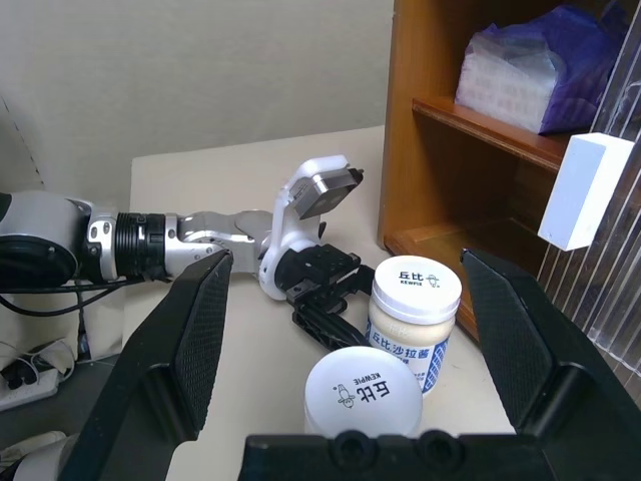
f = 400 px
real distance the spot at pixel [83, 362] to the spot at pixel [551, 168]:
49 inches
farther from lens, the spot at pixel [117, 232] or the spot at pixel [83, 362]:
the spot at pixel [83, 362]
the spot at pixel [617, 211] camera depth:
7 inches
